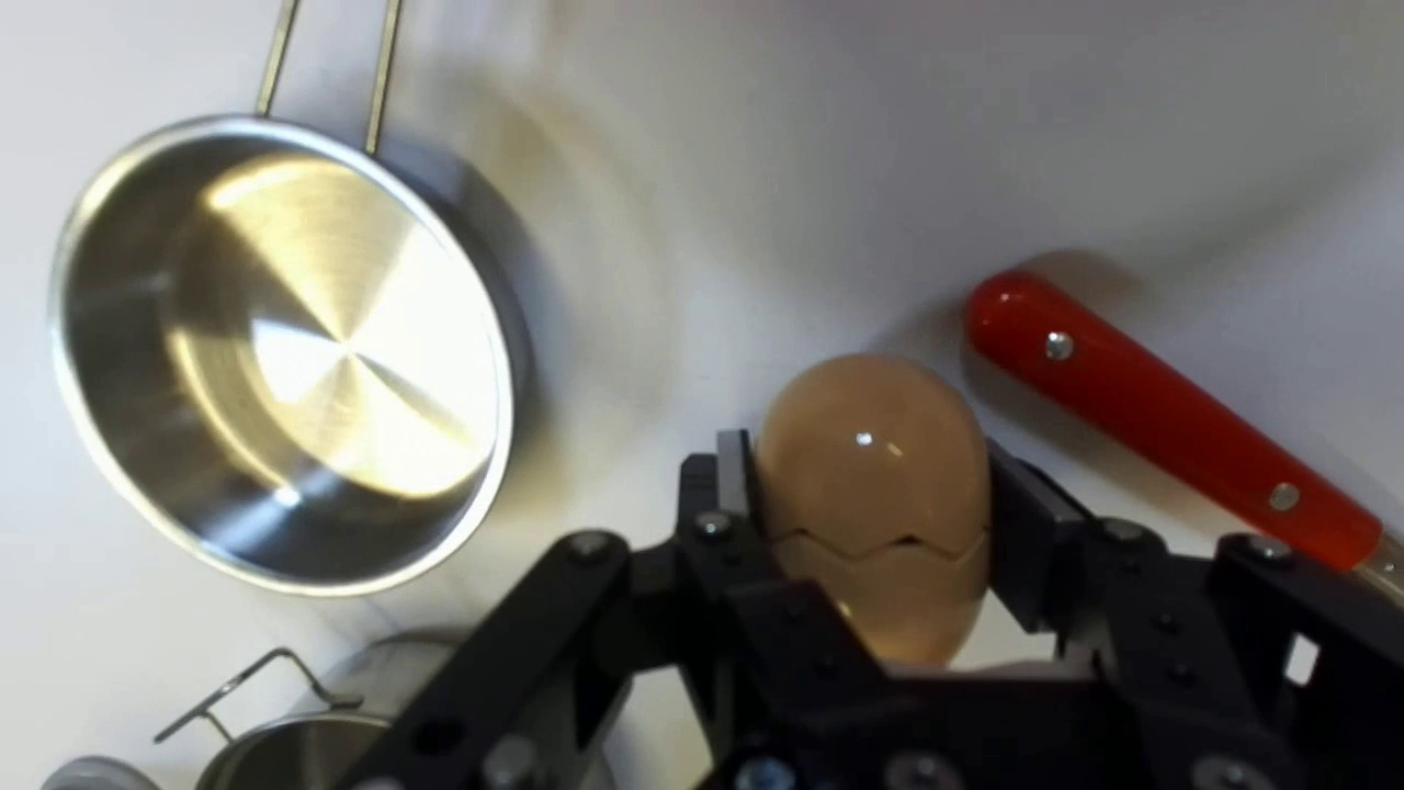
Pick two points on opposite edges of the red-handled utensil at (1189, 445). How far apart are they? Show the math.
Real span ≈ 1.6 cm
Opposite edges: (1171, 474), (1218, 401)
Apparent span = sqrt((1218 - 1171)^2 + (474 - 401)^2) = 87 px
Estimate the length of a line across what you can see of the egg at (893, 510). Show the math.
Real span ≈ 4.1 cm
Opposite edges: (765, 510), (989, 510)
Apparent span = 989 - 765 = 224 px
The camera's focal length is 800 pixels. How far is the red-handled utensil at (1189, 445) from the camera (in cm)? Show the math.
Distance = focal length * real span / apparent span = 800 * 1.6 / 87 = 14.7 cm
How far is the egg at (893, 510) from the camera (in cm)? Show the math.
Distance = focal length * real span / apparent span = 800 * 4.1 / 224 = 14.6 cm
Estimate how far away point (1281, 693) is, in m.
0.12
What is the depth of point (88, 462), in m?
0.22
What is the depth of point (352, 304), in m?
0.18
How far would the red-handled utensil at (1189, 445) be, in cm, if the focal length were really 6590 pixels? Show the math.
Distance = focal length * real span / apparent span = 6590 * 1.6 / 87 = 121.2 cm
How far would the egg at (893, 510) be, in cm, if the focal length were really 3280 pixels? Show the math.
Distance = focal length * real span / apparent span = 3280 * 4.1 / 224 = 60.0 cm
